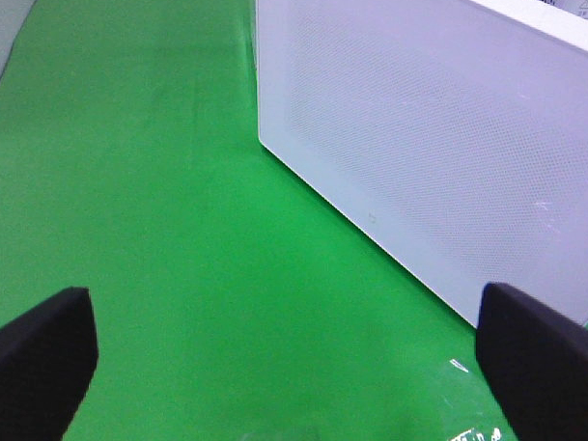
[request] I want to know how far pixel (284, 301) is from the microwave door at (435, 141). Use millimeters. Digits only.
[reply] 191
[request] In terms of depth, which comes first from the camera: the microwave door at (435, 141) or pixel (178, 259)?
[reply] microwave door at (435, 141)
[request] How far does pixel (284, 301) lie from the point of view of this shot (millimeters)? Digits only.
[reply] 422
[request] From this vantage point, how far off is pixel (540, 90) (millimeters)? Digits only.
[reply] 247
[request] distance camera pixel (240, 225)
Use millimeters. Digits only.
[reply] 476
[request] Could you estimate how far pixel (308, 225) is from the camera (millimeters)? Digits only.
[reply] 478
[request] In this picture, how far from the camera is pixel (98, 114) (millimeters)? Digits only.
[reply] 583
[request] From where this photo was taken, how far away is pixel (241, 86) (millimeters)? Digits only.
[reply] 627
